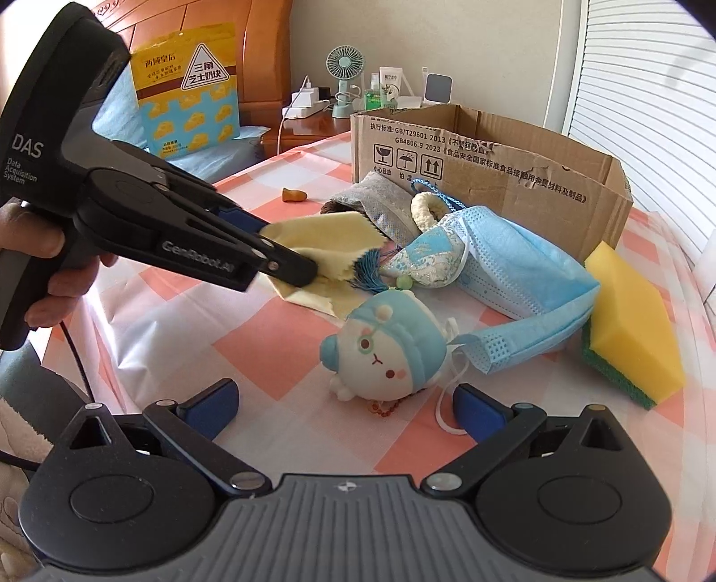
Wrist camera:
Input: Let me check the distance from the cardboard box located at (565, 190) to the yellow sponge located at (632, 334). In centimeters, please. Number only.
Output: 11.7
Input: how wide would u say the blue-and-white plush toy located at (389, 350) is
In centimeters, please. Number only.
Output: 5.5
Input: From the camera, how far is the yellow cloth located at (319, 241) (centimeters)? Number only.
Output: 18.9
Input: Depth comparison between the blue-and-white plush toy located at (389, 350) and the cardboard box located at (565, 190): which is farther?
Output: cardboard box
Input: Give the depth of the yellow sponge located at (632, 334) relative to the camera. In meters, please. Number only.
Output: 0.120
